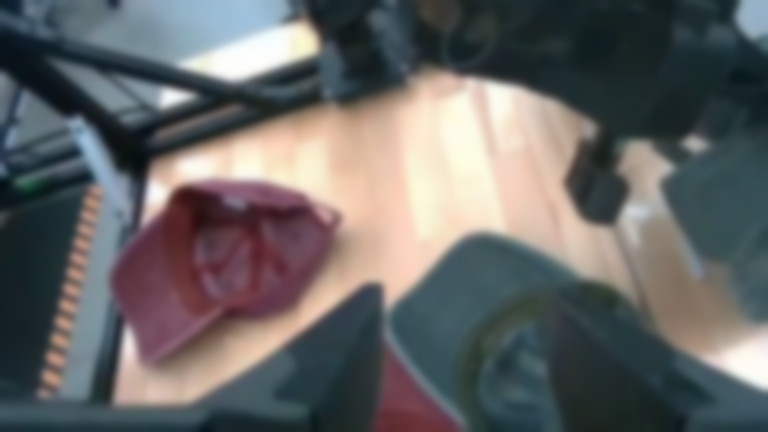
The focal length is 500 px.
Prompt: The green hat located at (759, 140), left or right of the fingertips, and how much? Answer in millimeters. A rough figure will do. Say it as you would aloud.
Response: One hundred eighty-one millimetres right

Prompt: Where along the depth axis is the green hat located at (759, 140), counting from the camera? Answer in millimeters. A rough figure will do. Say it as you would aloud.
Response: Two hundred seventy-eight millimetres

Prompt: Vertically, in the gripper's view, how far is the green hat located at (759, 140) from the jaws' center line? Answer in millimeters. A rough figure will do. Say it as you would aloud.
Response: Five millimetres up

